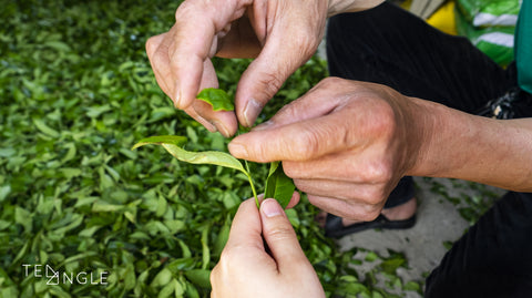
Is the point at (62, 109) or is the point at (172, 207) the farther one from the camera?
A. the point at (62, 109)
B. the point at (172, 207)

A. the point at (62, 109)

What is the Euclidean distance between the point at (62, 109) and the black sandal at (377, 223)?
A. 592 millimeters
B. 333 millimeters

A. 592 millimeters

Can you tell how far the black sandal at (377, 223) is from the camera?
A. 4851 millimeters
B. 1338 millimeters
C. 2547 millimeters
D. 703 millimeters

D. 703 millimeters

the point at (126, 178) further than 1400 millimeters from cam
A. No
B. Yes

A. No

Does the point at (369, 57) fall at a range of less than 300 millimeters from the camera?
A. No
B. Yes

A. No

